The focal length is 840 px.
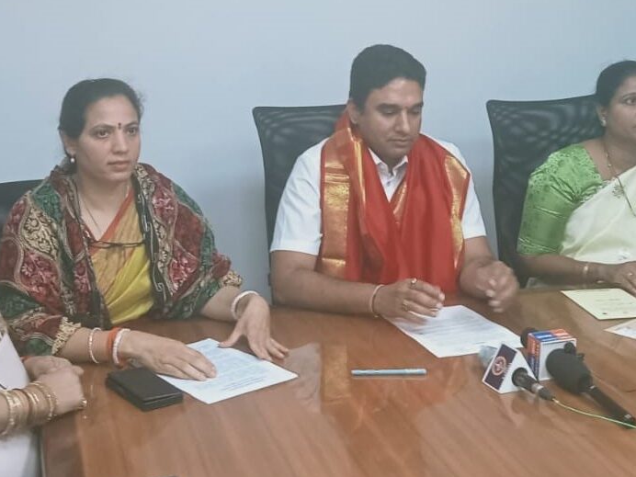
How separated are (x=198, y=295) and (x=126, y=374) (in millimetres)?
423

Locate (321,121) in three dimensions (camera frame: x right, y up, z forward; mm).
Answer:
(8, 333, 2403)

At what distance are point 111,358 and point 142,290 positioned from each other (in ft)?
1.07

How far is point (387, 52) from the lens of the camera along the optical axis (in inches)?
83.6

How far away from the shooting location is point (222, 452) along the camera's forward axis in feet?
4.00

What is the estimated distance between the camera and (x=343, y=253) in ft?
6.95

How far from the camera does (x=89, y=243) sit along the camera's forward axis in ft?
5.87

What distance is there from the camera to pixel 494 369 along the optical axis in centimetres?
145

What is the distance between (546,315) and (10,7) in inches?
68.0

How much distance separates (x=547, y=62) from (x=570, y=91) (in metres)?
0.15

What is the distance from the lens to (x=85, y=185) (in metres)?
1.83

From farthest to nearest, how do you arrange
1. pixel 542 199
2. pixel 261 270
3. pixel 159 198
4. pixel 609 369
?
pixel 261 270 → pixel 542 199 → pixel 159 198 → pixel 609 369

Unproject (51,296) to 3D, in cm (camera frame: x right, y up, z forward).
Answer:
(-55, -12, 170)

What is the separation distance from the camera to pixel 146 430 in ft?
4.22

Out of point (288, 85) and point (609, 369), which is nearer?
point (609, 369)

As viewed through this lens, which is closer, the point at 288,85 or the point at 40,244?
the point at 40,244

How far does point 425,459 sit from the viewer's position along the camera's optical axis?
1202 mm

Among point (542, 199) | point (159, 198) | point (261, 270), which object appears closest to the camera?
point (159, 198)

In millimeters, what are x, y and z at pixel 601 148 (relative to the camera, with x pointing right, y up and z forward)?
(818, 261, 2486)

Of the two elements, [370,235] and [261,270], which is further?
[261,270]

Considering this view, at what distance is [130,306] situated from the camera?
187 centimetres

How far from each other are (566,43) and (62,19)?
1.77m

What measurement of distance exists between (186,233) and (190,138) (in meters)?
0.84
